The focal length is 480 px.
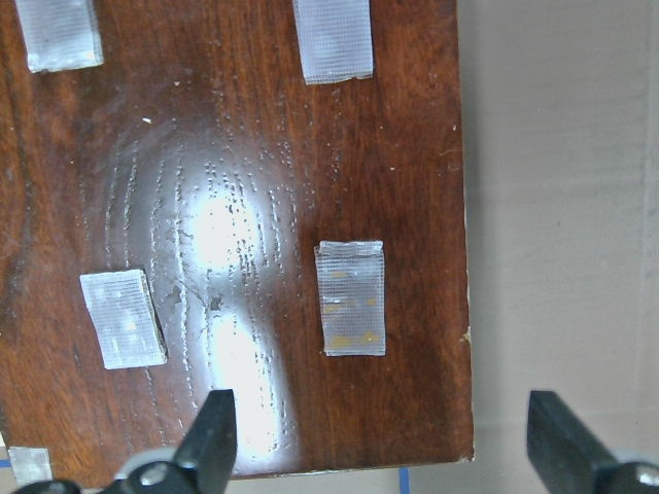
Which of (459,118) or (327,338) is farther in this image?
(327,338)

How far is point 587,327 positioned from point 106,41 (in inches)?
17.49

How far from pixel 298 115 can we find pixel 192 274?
0.090 meters

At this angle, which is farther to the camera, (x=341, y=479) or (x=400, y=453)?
(x=341, y=479)

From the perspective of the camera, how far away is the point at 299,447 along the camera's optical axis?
9.96 inches

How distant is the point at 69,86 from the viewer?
0.677ft

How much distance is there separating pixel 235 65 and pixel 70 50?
69 millimetres

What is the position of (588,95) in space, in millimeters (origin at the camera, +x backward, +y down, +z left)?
(-394, -127, -212)

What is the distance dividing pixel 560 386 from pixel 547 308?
8.4cm

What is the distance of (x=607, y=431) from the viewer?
1.558 feet

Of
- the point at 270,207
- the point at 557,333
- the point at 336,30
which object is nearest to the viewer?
the point at 336,30

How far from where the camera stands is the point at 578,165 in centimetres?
40.9

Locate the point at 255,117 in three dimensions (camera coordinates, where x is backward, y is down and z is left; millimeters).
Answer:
(-211, -58, 34)

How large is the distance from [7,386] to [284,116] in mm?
198

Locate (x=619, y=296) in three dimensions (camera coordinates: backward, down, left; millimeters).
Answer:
(-438, 44, -264)

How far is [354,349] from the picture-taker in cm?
23.8

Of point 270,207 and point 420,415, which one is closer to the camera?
point 270,207

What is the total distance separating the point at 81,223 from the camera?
22.3 cm

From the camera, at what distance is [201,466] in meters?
0.113

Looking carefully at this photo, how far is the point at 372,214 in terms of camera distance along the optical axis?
0.728ft

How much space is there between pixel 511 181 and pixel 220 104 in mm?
289

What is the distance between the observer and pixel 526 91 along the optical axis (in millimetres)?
395

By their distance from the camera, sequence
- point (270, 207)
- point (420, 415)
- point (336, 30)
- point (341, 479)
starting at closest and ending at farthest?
point (336, 30), point (270, 207), point (420, 415), point (341, 479)
